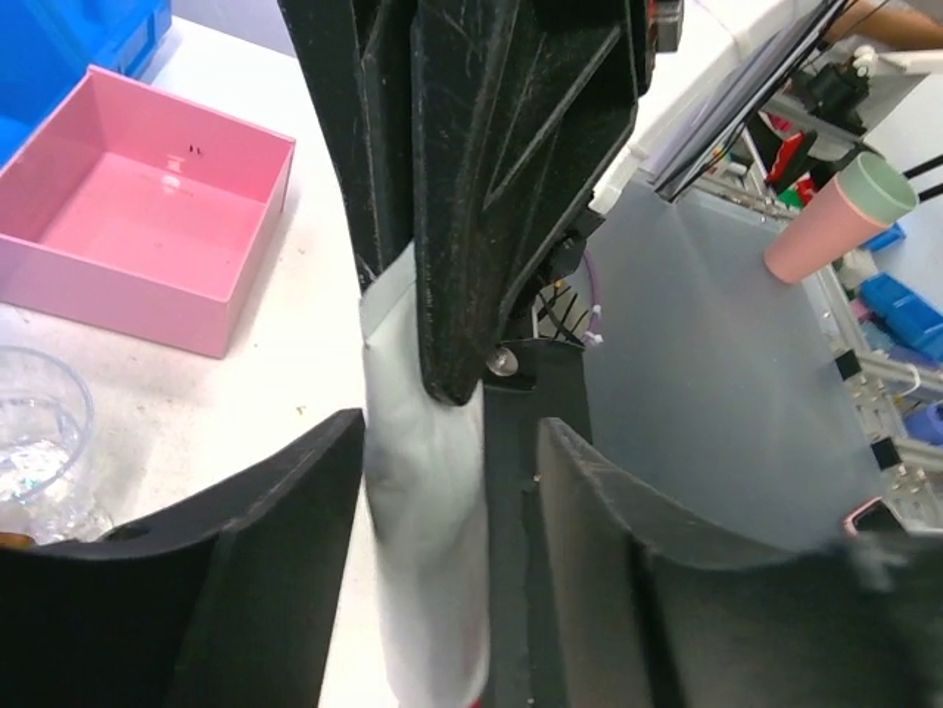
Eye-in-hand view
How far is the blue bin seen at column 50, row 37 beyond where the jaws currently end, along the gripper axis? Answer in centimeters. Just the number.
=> 33.6
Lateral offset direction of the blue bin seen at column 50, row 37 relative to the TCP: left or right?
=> left
